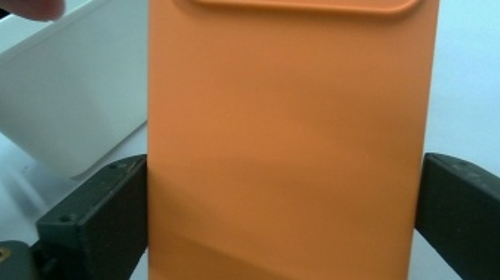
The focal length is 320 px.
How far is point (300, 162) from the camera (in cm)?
8.2
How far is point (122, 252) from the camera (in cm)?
7.5
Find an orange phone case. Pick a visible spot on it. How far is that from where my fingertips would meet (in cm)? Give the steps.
Where the fingertips would meet: pixel (287, 196), depth ≈ 11.2 cm
Orange phone case: pixel (290, 79), depth ≈ 8.0 cm
Forward = object depth - fingertip depth = 8.0 - 11.2 = -3.2 cm
Right of the fingertips ≈ -0.2 cm
Down from the fingertips ≈ -3.1 cm
Straight-line distance = sqrt(forward^2 + right^2 + down^2) = sqrt((-3.2)^2 + (-0.2)^2 + (-3.1)^2) = 4.5 cm
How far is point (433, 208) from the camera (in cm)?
8.4
